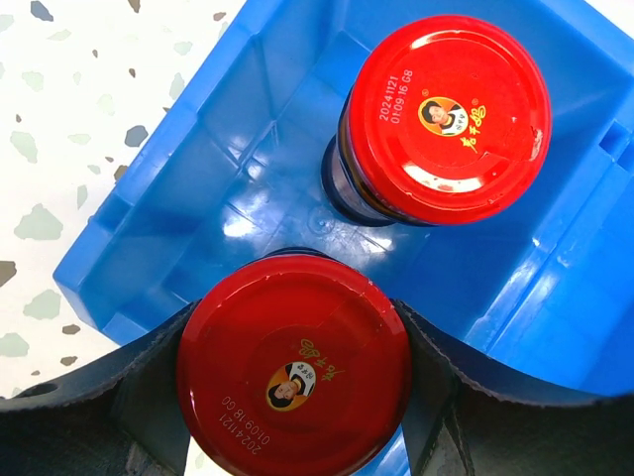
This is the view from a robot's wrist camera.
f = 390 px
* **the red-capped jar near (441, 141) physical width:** 0.064 meters
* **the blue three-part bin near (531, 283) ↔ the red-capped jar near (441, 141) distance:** 0.073 meters
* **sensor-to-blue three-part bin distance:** 0.151 meters
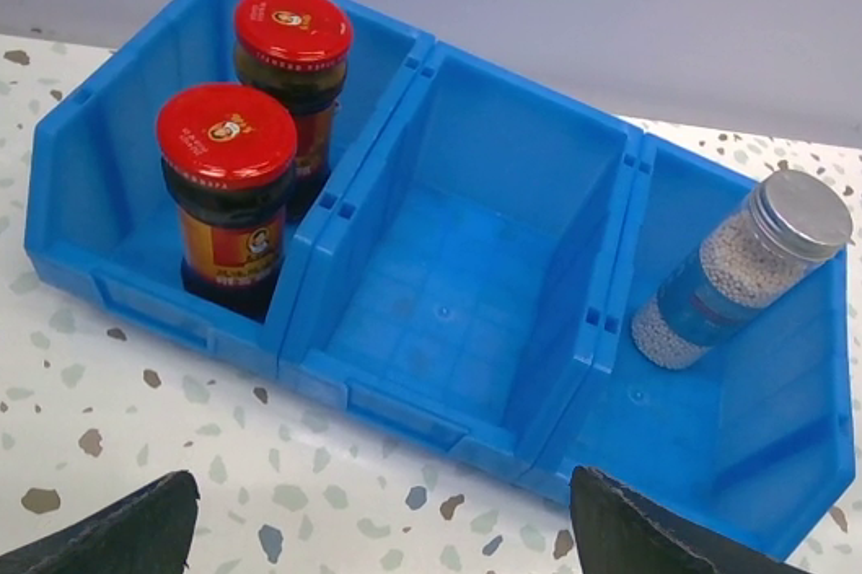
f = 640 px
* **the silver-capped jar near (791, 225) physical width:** 0.055 meters
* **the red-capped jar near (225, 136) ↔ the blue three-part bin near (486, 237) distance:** 0.239 meters
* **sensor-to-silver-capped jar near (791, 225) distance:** 0.347 meters
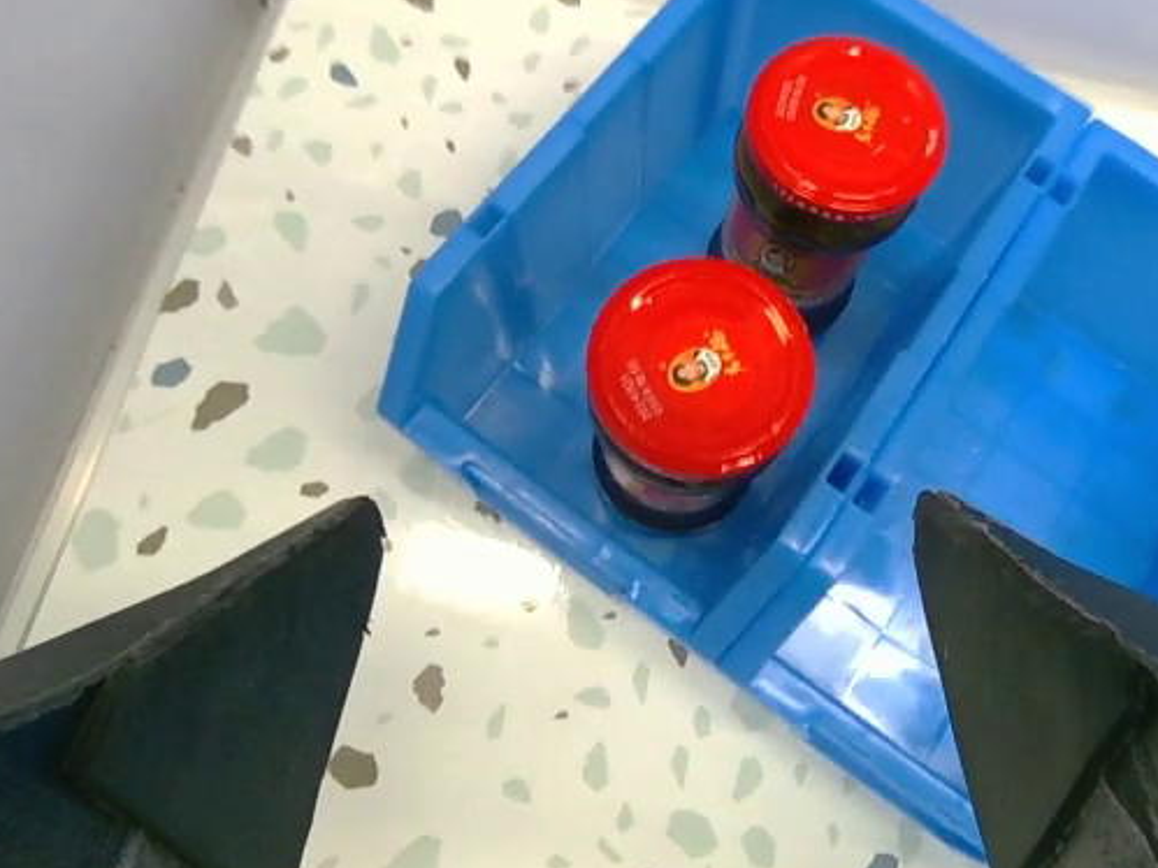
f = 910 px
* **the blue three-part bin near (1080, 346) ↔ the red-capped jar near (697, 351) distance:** 0.241 meters
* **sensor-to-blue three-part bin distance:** 0.422 meters
